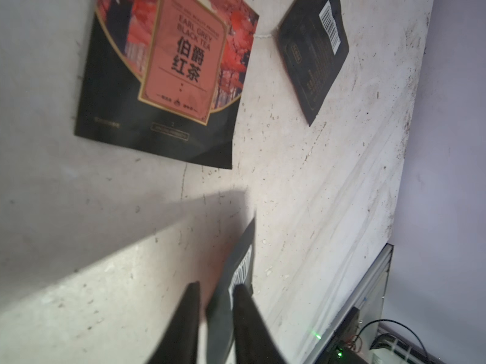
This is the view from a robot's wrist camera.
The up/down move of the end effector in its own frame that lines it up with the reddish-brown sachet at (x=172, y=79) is 8.4cm up.
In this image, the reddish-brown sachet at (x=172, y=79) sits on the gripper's left.
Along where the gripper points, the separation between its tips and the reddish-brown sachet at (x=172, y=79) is 4.6cm.
